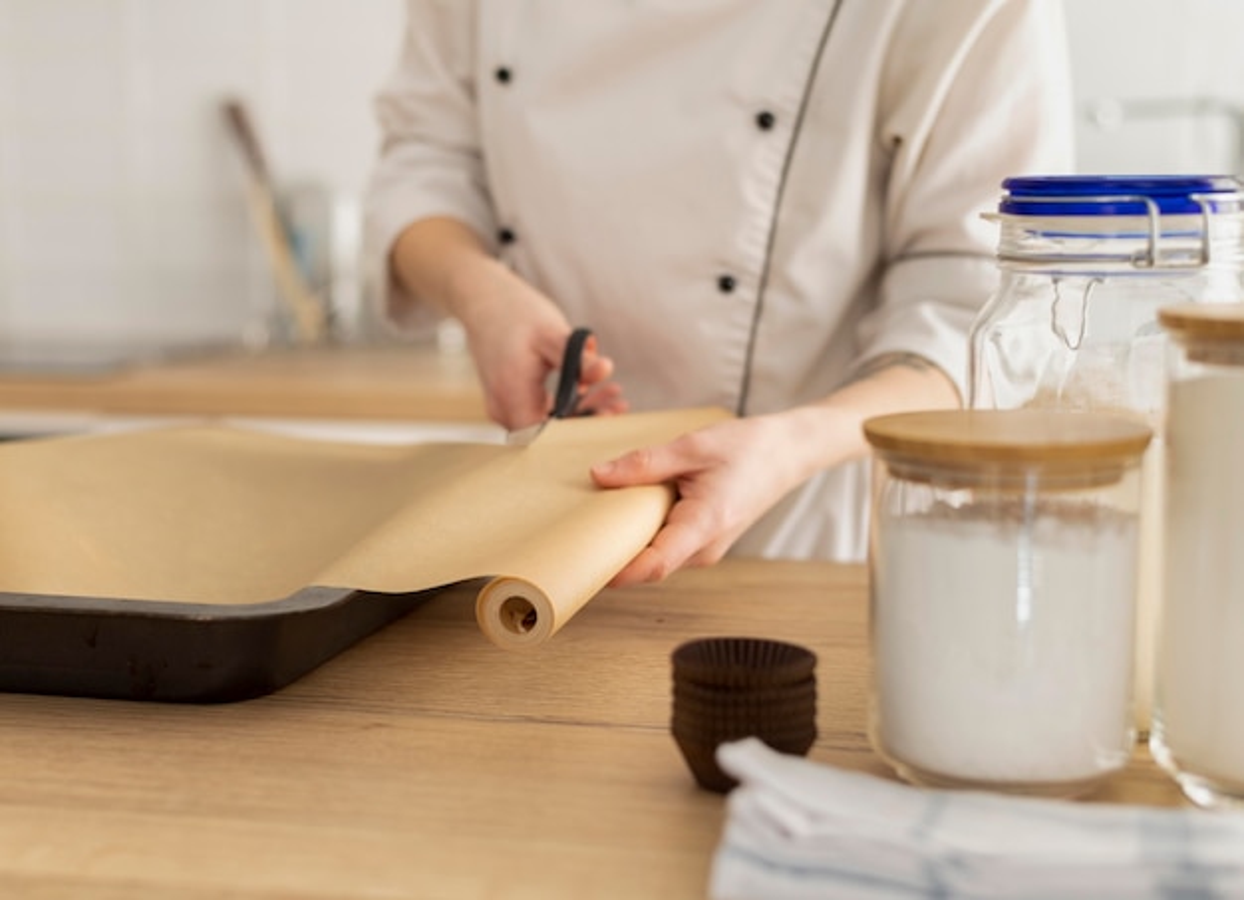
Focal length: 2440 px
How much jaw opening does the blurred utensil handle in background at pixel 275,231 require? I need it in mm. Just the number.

30

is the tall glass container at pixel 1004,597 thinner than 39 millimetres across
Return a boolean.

False

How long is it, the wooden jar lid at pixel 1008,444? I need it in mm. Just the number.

104

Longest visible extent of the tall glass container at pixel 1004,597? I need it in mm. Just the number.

141

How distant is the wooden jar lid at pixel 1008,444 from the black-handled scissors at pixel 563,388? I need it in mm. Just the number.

505

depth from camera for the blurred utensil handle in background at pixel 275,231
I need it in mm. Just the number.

2691

